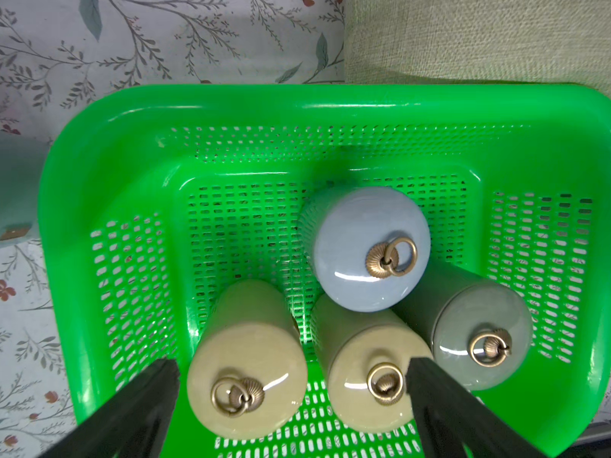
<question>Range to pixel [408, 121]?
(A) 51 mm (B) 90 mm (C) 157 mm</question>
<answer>C</answer>
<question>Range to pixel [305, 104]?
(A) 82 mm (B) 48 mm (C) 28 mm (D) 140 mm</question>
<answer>D</answer>
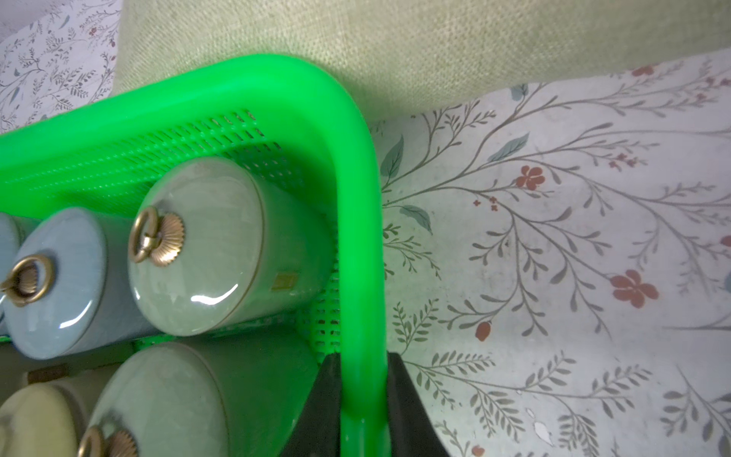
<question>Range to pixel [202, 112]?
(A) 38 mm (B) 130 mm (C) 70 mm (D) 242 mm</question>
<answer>B</answer>
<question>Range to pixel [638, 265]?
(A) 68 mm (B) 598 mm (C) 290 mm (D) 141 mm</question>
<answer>D</answer>
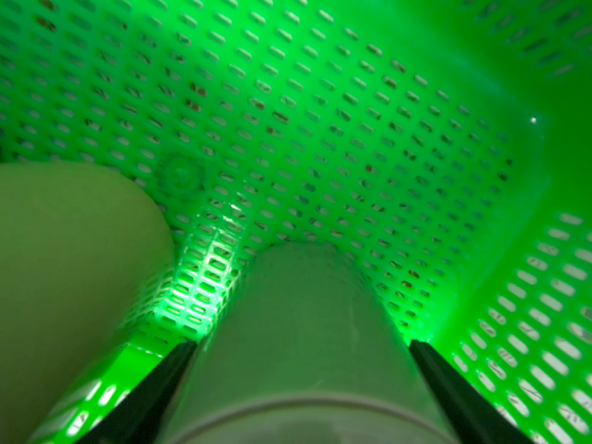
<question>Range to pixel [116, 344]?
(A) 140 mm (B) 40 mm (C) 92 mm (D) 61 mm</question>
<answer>C</answer>
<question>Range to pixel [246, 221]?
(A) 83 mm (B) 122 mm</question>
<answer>B</answer>
